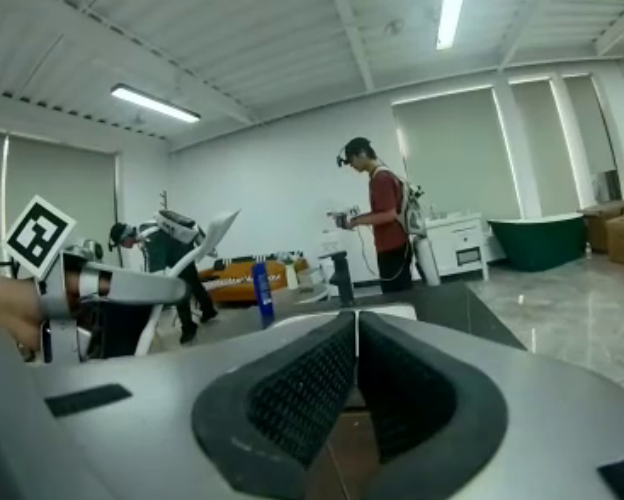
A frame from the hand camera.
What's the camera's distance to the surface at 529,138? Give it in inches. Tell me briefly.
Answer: In camera coordinates, the surface at 529,138 has a depth of 101.5 in.
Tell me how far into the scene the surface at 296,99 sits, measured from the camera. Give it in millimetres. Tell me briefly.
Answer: From the viewpoint of this photo, the surface at 296,99 is 3331 mm away.
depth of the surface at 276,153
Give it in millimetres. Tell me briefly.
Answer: The surface at 276,153 is at a depth of 3780 mm.
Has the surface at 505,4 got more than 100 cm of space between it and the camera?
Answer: Yes.
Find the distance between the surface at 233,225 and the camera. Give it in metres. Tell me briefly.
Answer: The camera sees the surface at 233,225 at a depth of 4.218 m.
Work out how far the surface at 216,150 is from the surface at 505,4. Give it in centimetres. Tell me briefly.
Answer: A string stretched from the surface at 216,150 to the surface at 505,4 would measure 459.7 cm.
